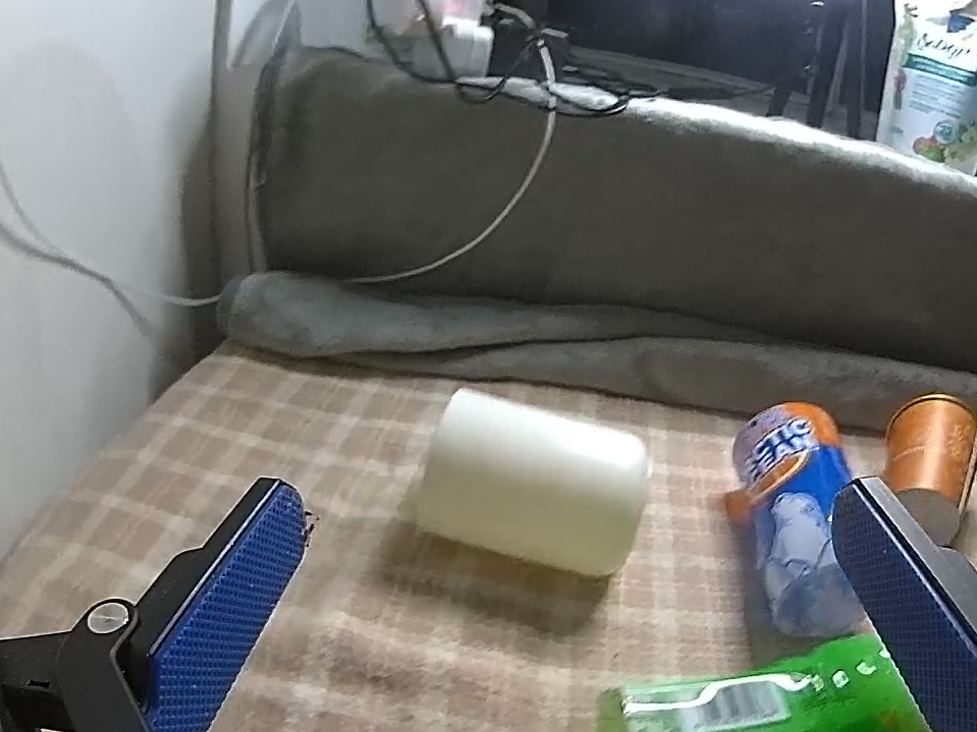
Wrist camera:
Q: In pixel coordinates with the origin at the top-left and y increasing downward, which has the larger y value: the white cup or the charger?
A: the white cup
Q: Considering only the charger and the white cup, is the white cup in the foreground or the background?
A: the foreground
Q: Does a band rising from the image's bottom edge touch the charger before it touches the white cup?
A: no
